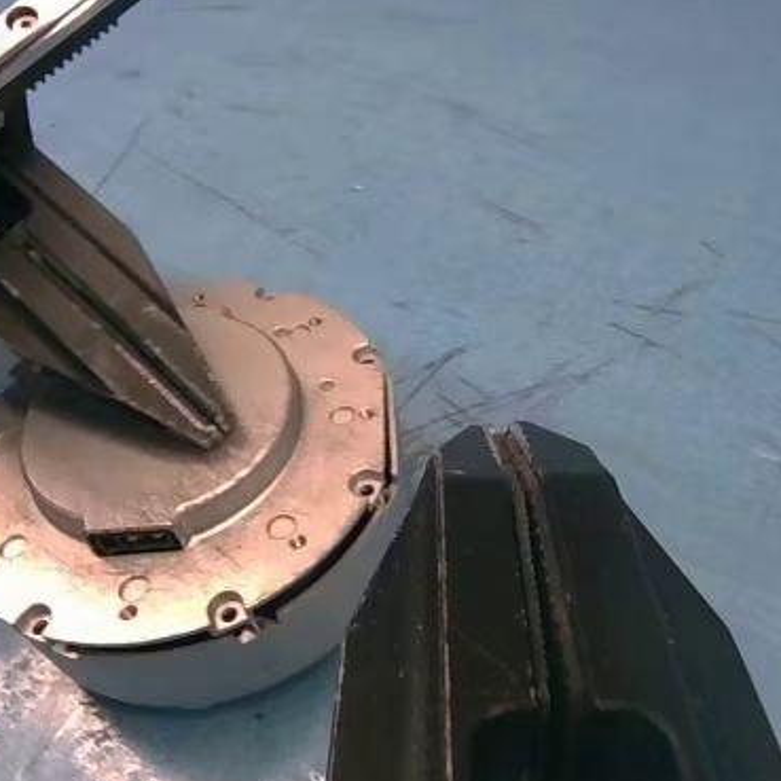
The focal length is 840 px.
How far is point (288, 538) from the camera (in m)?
0.155
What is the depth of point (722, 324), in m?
0.239
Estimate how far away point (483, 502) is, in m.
0.077
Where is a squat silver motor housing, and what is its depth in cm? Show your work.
Location: (183, 576)
Endpoints: (4, 619), (390, 390)
Size in pixels = sqrt((390 - 4)^2 + (619 - 390)^2) = 449 px
True size ≈ 8.5 cm
Distance from the camera = focal length * true size / size in pixels = 840 * 8.5 / 449 = 15.9 cm
